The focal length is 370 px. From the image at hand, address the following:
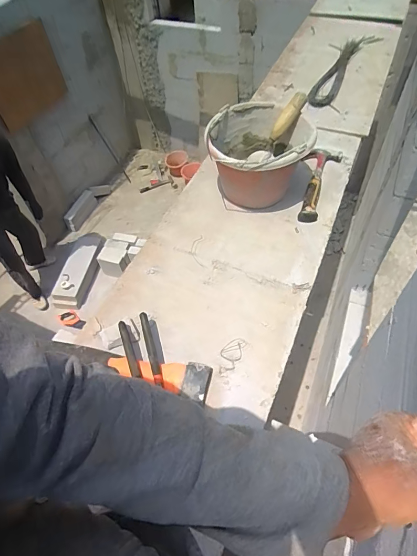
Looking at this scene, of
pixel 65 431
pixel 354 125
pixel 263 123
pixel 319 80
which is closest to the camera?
pixel 65 431

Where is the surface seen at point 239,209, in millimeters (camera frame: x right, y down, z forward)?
(75, -166, 897)

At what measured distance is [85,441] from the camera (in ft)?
0.78

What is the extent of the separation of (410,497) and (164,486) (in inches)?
6.42

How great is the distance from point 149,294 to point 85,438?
52.0cm

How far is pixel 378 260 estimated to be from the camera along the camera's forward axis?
5.539ft

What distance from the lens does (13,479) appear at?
0.23m

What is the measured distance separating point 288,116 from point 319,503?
2.614ft

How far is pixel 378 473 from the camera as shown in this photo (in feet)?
0.81

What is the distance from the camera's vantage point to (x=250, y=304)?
2.436ft

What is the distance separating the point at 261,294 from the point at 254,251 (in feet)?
0.37

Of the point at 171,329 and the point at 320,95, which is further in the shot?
the point at 320,95

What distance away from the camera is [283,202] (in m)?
0.91

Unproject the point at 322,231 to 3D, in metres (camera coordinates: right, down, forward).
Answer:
(0.258, -0.105, 0.833)

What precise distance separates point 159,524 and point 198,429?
0.07 metres

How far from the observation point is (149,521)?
0.831 feet

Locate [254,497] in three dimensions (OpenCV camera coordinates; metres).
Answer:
(0.030, 0.142, 0.238)

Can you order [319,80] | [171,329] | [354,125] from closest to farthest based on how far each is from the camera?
[171,329] < [354,125] < [319,80]

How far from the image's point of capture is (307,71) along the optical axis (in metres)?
1.25

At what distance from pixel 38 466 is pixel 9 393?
5.0cm

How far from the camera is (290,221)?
857 mm

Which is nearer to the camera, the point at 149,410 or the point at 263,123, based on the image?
the point at 149,410

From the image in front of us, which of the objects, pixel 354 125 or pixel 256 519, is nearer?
pixel 256 519
